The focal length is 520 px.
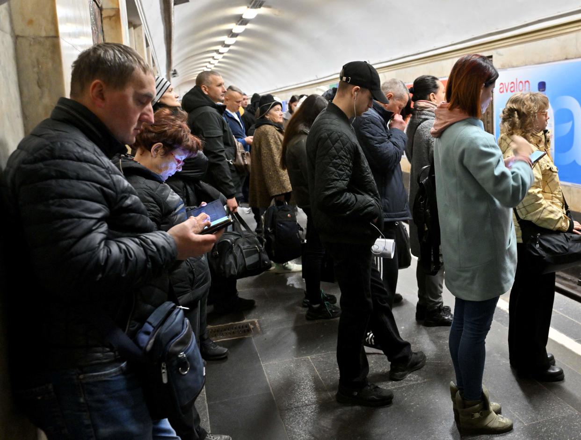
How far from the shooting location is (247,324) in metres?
4.48

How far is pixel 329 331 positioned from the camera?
4.21 m

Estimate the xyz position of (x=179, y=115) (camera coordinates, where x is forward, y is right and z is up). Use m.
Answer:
(2.68, -0.57, 0.54)

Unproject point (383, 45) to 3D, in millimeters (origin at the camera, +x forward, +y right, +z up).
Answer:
(12562, 2257, 4230)

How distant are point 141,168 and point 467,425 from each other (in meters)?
2.09

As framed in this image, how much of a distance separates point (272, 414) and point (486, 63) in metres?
2.24

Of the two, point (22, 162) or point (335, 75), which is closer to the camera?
point (22, 162)

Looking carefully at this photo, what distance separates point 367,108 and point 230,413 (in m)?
1.96

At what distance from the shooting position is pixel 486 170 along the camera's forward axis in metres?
2.32

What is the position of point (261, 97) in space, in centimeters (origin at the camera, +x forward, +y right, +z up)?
(640, -35, 151)

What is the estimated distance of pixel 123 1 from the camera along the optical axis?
526cm

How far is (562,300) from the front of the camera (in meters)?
4.64

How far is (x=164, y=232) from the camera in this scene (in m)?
1.53

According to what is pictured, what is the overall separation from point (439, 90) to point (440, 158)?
1.63m

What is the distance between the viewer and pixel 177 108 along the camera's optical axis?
10.7 ft

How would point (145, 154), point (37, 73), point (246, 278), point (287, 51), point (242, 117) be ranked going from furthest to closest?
point (287, 51) → point (242, 117) → point (246, 278) → point (145, 154) → point (37, 73)

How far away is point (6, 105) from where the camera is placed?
5.69 ft

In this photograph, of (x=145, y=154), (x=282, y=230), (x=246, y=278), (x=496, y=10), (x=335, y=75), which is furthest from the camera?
(x=335, y=75)

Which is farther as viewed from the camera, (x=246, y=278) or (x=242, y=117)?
(x=242, y=117)

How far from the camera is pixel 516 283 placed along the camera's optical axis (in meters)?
3.19

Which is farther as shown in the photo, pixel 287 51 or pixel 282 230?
pixel 287 51

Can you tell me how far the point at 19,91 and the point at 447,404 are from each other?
2.73m

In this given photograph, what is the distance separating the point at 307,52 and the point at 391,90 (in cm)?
1472
